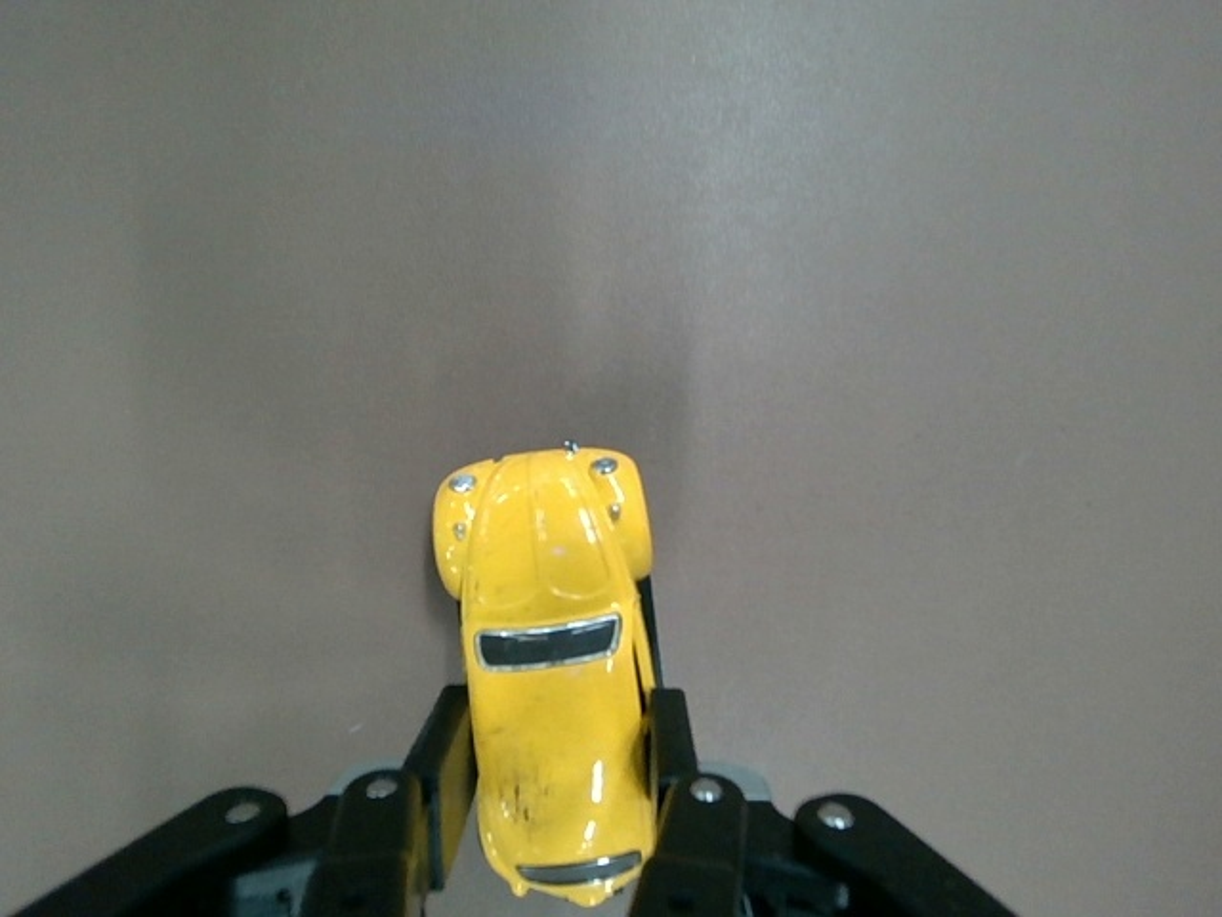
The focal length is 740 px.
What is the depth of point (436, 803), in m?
0.12
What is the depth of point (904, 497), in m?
0.20
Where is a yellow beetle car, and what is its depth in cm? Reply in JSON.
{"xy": [541, 533], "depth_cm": 14.7}
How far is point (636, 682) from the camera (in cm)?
14.9
